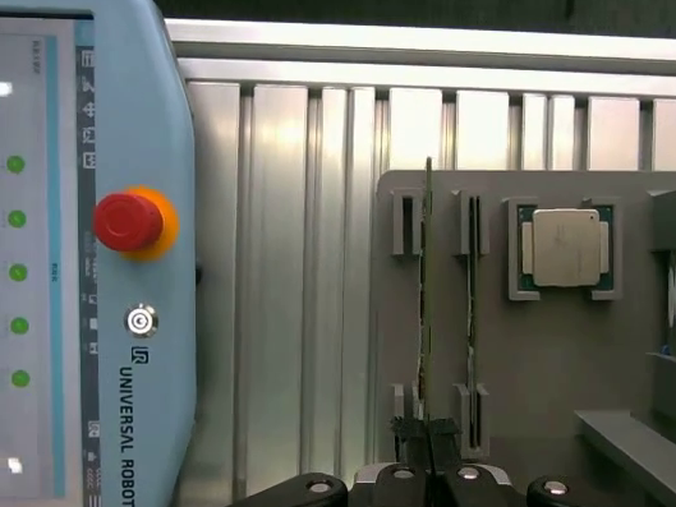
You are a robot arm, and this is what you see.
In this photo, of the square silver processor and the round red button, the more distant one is the square silver processor.
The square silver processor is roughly 0.038m across.
